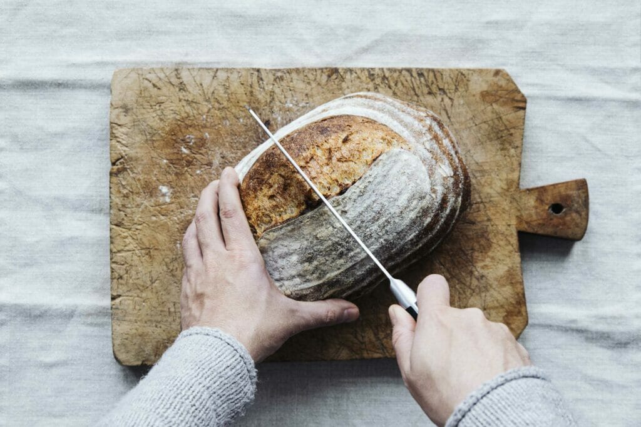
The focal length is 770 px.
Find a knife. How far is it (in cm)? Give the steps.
Pixel: (395, 284)
Endpoints: (246, 105), (418, 315)
Size in pixels = √((418 − 246)² + (315 − 105)²) = 271 px
Physical size ≈ 25.4 cm
Depth = focal length × physical size ÷ size in pixels = 770 × 25.4 ÷ 271 = 72.2 cm
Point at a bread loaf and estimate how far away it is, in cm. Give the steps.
Pixel: (361, 185)
Endpoints: (259, 246), (453, 139)
Size in pixels = √((453 − 259)² + (246 − 139)²) = 222 px
Physical size ≈ 23.0 cm
Depth = focal length × physical size ÷ size in pixels = 770 × 23.0 ÷ 222 = 79.8 cm
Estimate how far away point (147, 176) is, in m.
0.885
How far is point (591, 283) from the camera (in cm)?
93.9
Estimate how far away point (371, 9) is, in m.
0.943
